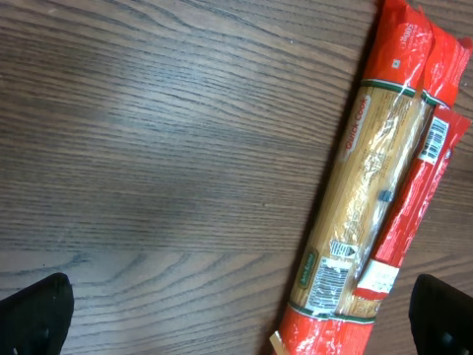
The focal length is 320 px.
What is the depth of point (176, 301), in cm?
23.5
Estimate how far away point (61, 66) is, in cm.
17.6
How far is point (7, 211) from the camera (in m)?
0.182
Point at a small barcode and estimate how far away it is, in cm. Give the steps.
Pixel: (436, 138)
Edges: (427, 161), (442, 120)
Apparent span = sqrt((442 - 427)^2 + (161 - 120)^2) = 44 px
Real span: about 3.2 cm
Distance from the camera = focal length * real span / apparent span = 320 * 3.2 / 44 = 23.3 cm
